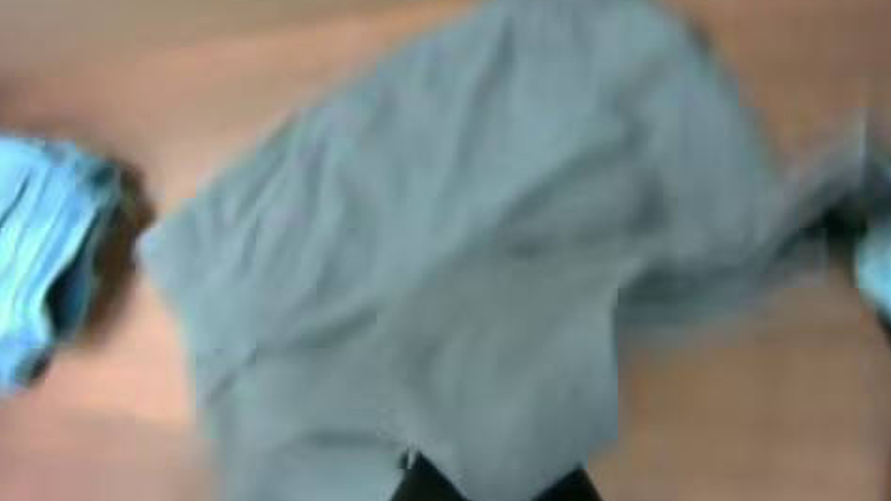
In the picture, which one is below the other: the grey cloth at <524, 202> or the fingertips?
the fingertips
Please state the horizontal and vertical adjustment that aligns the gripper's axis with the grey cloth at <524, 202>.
right by 2.1 cm; down by 10.9 cm
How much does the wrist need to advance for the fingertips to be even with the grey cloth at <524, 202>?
approximately 32.5 cm
